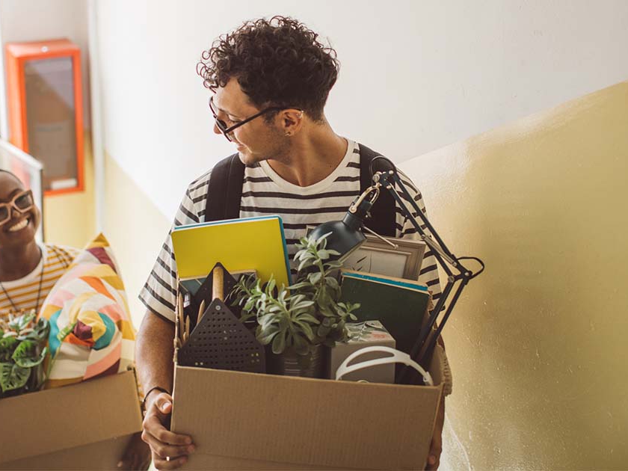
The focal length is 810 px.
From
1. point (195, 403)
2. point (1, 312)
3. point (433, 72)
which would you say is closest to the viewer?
point (195, 403)

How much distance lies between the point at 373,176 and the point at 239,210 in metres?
0.26

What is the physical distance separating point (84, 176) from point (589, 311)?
384 centimetres

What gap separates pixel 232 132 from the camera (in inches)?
57.9

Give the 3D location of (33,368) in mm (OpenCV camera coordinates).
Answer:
(-687, 325, 1960)

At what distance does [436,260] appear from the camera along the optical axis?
163cm

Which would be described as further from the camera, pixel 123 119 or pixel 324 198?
pixel 123 119

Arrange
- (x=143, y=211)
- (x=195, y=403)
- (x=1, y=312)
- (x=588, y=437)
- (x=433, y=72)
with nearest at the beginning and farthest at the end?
(x=195, y=403)
(x=588, y=437)
(x=433, y=72)
(x=1, y=312)
(x=143, y=211)

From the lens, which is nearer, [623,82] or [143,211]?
[623,82]

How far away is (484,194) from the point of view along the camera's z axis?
168 centimetres

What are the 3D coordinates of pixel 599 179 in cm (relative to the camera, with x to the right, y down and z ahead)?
(48, -9, 139)

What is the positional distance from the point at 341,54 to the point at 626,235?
1.06 m

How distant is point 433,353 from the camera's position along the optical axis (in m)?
1.32

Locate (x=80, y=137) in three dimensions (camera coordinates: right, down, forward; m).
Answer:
(-1.36, -0.57, 4.68)

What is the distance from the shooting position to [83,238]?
5.14 meters

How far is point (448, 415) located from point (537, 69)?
0.80 meters

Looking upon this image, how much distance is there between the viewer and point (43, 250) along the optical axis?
8.20 ft

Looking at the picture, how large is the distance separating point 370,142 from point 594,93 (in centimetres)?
76

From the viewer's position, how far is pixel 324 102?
1.52m

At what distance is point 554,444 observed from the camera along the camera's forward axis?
155 cm

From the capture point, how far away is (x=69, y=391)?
1968mm

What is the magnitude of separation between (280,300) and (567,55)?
0.68 m

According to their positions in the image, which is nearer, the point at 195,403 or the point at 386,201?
the point at 195,403
